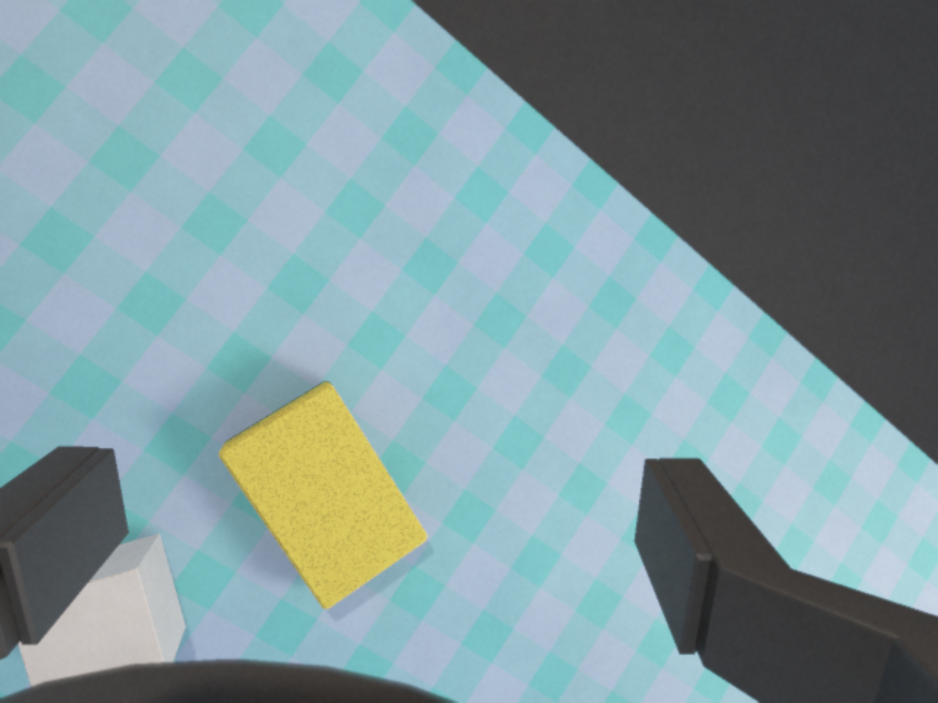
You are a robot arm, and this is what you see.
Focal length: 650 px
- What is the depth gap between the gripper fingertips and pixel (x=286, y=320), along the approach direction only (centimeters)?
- about 27.8 cm
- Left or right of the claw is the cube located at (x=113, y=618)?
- left
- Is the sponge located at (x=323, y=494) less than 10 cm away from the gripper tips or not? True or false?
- false
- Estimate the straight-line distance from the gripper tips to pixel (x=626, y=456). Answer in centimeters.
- about 36.6 cm
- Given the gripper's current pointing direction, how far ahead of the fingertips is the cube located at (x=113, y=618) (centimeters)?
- about 16.0 cm
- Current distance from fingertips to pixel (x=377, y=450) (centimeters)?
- about 30.1 cm
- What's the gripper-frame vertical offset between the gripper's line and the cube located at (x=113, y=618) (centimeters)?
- 16.9 cm down
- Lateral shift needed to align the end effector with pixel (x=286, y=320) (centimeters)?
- 9.3 cm left
